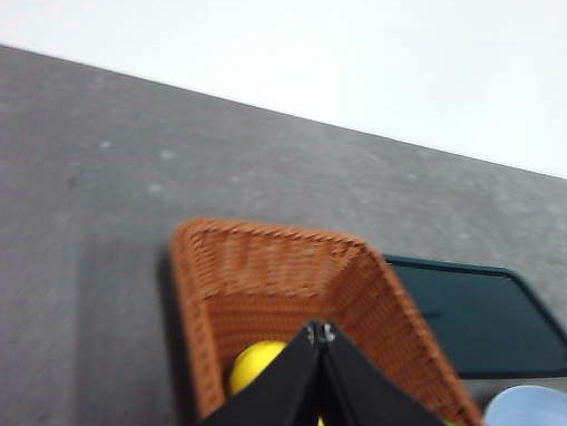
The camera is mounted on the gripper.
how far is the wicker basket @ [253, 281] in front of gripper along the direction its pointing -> 299 mm more.
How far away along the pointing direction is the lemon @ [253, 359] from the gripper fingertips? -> About 173 mm along the axis.
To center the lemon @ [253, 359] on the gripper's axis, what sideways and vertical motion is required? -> In the tool frame, pointing the fingers straight at the lemon @ [253, 359] calls for a shift of 44 mm to the left and 119 mm down.
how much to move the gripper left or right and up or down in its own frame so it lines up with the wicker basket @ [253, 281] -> Move the gripper 60 mm to the left and 124 mm down.
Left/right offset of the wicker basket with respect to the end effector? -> Estimate: 60 mm to the left.
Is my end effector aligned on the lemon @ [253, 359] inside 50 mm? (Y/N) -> N
